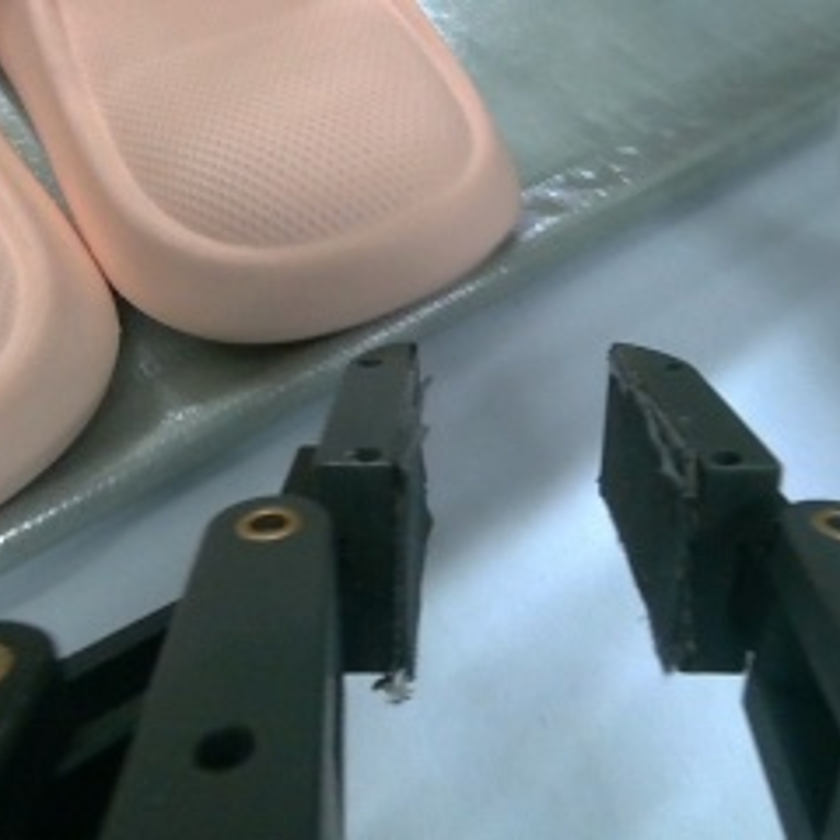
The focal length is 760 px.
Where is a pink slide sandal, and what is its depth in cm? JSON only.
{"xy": [288, 180], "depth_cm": 13.7}
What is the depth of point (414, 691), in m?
0.126
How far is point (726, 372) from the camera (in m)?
0.164
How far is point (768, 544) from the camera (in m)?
0.078
